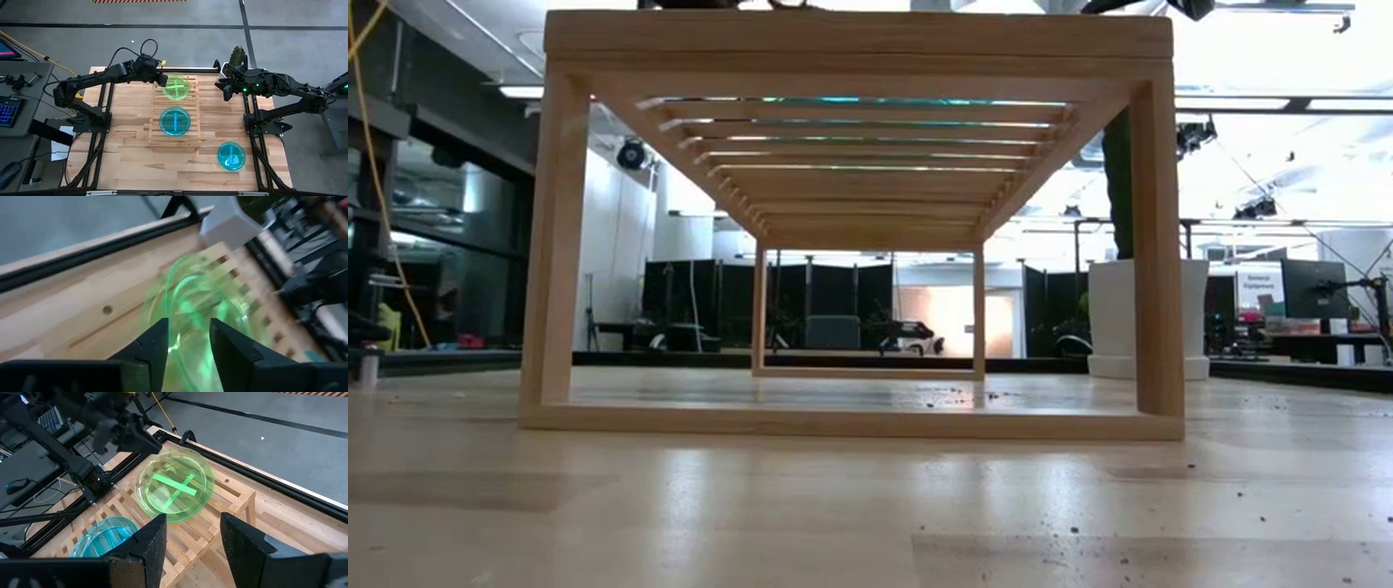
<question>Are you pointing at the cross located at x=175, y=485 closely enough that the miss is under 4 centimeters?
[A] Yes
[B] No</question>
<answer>B</answer>
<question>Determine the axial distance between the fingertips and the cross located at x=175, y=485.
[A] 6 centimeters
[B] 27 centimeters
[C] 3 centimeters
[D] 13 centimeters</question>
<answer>B</answer>
